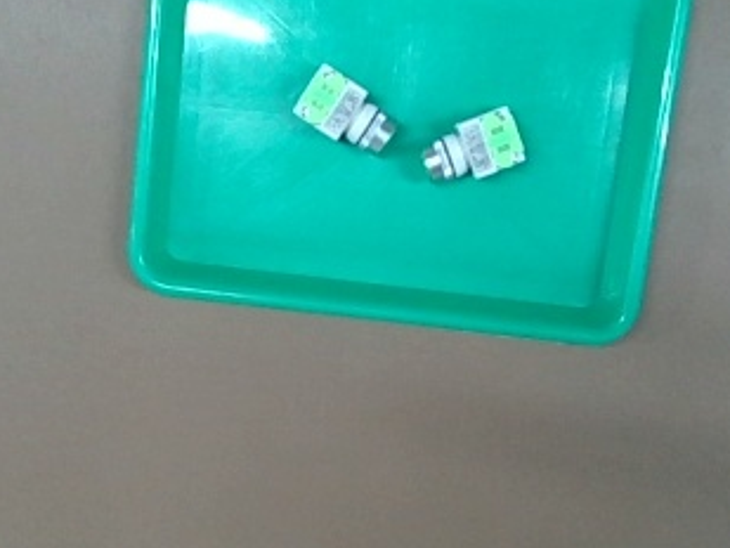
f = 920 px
<question>Checking: how far is the point at (296, 112) from my camera right now (inches)? A rough figure will do. Return JSON.</question>
<answer>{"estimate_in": 23}</answer>
<question>Find out if the point at (416, 350) is farther than 60 inches from the camera
Return JSON.</question>
<answer>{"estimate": false}</answer>
<question>camera to the point at (279, 223) distance pls
Use inches. A rough figure will do. Return JSON.</question>
<answer>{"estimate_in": 24}</answer>
<question>distance camera the point at (201, 218)
Use inches. A rough figure will do. Return JSON.</question>
<answer>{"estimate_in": 24}</answer>
